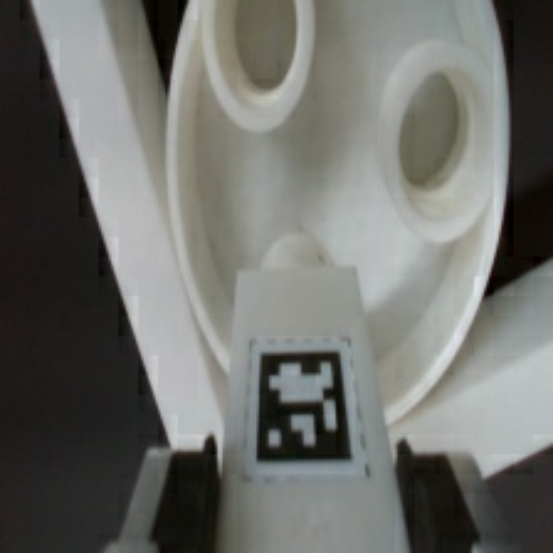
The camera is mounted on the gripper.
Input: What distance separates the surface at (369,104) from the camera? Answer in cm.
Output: 13.7 cm.
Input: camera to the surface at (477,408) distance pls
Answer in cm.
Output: 12.7 cm.
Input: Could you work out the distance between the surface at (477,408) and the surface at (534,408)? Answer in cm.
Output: 1.8 cm.
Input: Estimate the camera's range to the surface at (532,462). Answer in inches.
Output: 6.3 in.
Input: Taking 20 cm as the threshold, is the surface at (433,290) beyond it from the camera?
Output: Nope.
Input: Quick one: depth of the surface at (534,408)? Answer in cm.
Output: 12.6 cm.
